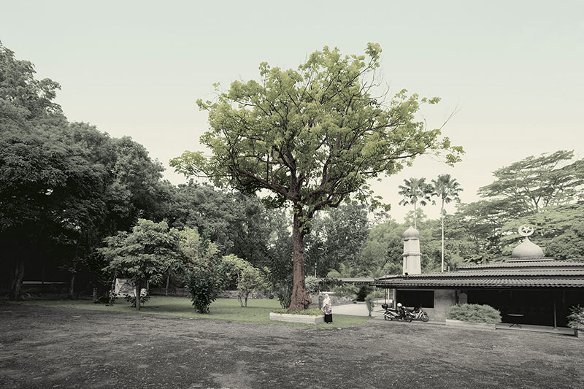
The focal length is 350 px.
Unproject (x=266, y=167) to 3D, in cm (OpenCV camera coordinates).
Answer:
(-163, -175, 2289)

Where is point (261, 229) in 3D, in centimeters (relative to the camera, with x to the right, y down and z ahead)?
(-444, 514, 5181)

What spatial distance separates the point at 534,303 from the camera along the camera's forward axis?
2128 centimetres

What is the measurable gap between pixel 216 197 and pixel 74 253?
1633cm

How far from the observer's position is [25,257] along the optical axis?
91.0ft

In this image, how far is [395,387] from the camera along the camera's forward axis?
25.1ft

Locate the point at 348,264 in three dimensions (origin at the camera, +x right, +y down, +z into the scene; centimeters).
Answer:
(882, 1093, 5509)

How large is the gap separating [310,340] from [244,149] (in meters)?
12.4

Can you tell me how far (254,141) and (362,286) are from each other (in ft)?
79.5

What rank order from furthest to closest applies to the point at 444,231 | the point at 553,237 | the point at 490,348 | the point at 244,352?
the point at 444,231 > the point at 553,237 > the point at 490,348 > the point at 244,352

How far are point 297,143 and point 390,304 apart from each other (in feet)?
69.6

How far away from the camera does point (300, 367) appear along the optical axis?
924 cm

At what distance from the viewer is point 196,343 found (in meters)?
12.2

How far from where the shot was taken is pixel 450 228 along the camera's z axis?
5281 cm

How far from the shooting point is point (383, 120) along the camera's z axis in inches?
828

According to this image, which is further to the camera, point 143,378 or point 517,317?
point 517,317

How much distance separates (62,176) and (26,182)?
193 cm

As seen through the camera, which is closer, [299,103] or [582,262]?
[299,103]

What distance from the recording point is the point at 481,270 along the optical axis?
26.7 meters

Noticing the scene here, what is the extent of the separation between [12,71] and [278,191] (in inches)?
1113

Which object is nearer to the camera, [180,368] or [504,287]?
[180,368]

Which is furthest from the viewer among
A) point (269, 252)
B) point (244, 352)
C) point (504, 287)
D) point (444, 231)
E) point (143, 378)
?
point (444, 231)

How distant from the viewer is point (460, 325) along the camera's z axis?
20.2 meters
